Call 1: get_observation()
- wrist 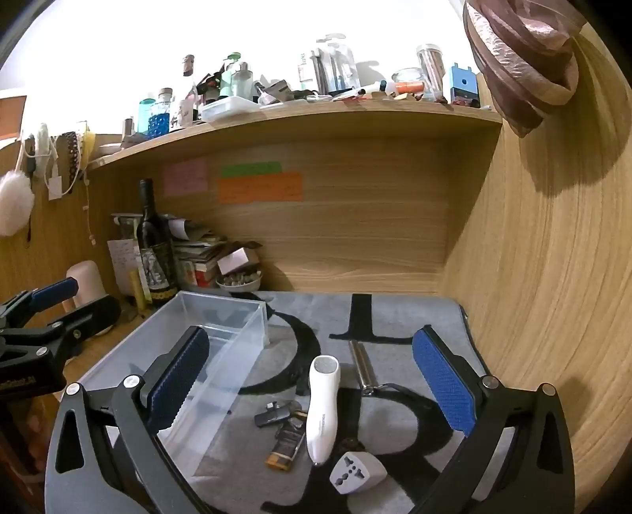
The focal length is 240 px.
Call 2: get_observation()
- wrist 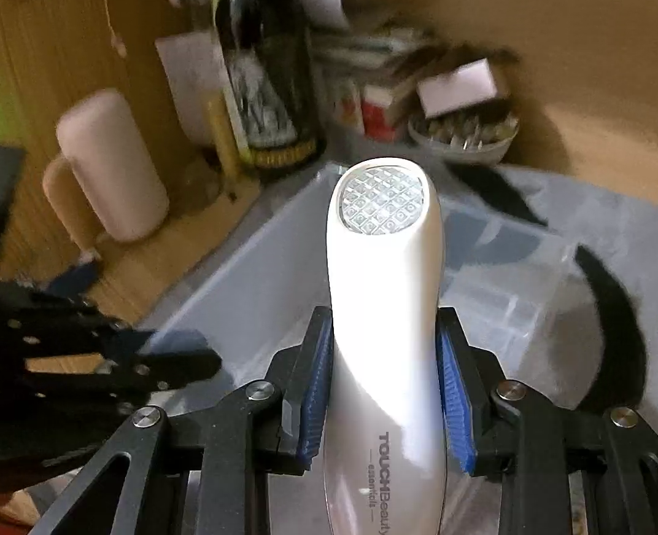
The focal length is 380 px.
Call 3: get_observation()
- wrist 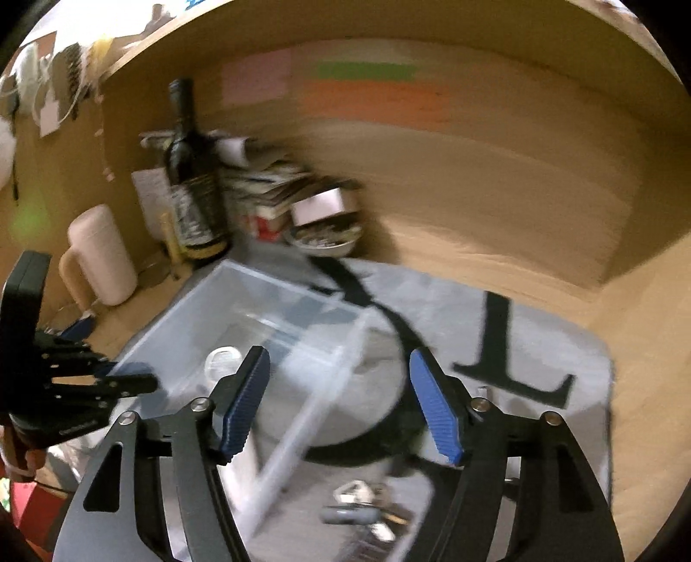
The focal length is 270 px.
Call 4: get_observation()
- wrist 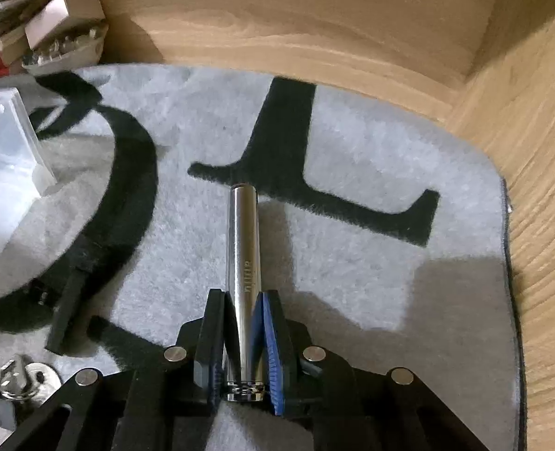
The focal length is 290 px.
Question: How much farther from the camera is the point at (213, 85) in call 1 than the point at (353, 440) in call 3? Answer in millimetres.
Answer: 192

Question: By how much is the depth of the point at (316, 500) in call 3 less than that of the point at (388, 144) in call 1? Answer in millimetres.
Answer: 278

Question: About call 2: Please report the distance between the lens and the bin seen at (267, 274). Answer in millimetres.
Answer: 228

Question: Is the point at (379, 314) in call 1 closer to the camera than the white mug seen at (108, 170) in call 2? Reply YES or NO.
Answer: NO

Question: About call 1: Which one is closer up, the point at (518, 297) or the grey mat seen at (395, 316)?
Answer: point at (518, 297)

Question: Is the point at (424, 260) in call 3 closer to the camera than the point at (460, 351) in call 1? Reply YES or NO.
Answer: NO

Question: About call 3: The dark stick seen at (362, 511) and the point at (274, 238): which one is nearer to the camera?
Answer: dark stick seen at (362, 511)

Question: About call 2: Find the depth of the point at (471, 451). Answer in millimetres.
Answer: 64

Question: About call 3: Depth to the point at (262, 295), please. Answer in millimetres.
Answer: 262

